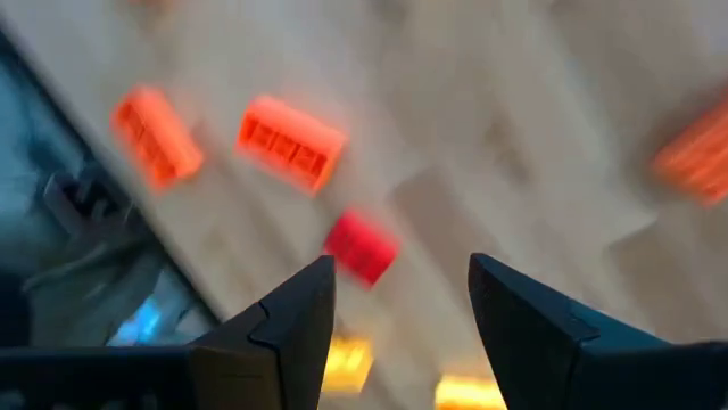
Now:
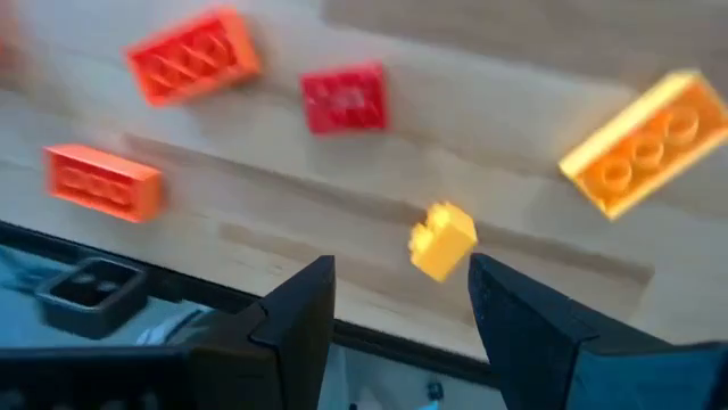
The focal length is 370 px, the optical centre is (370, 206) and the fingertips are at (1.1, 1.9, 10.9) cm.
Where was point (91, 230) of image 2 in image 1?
[115, 147]
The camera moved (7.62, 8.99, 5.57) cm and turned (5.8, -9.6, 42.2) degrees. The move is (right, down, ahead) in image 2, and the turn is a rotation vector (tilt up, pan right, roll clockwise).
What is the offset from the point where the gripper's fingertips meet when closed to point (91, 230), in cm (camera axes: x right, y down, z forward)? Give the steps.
Same point in image 1: (115, 147)
Lens distortion: small
Corrected for the turn = (115, 147) rotated by (-5.8, 9.6, -42.2) degrees = (227, 336)
Shift in x = 227 - 91 = 136 px
Pixels from centre = 227 - 370 = -143 px
Depth = (focal length × move right - pixels from centre × move ahead) / shift = (370 × 7.62 - (-143) × 5.57) / 136 = (2819.4 - (-796.51)) / 136 = 3615.91 / 136 = 26.6 cm
Right of the camera ≈ -20.3 cm
Down from the camera ≈ 1.7 cm
Offset = (right, down, depth) - fingertips = (-20.3, 1.7, 26.6) - (1.1, 1.9, 10.9) = (-21.4, -0.2, 15.7) cm
Between the fingers? no
